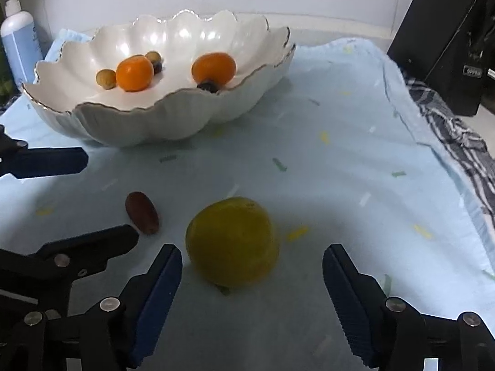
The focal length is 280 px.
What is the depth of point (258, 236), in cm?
13.1
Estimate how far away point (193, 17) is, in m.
0.359
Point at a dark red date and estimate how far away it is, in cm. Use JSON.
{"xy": [142, 212], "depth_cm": 17.0}
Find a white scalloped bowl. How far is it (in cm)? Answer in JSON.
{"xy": [175, 123], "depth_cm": 19.0}
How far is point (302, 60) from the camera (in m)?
0.369
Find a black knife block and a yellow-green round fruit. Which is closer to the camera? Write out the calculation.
Black knife block: pixel (472, 41), depth ≈ 24.7 cm
Yellow-green round fruit: pixel (232, 241), depth ≈ 12.8 cm
Comparison: 12.8 < 24.7
Closer to the camera: yellow-green round fruit
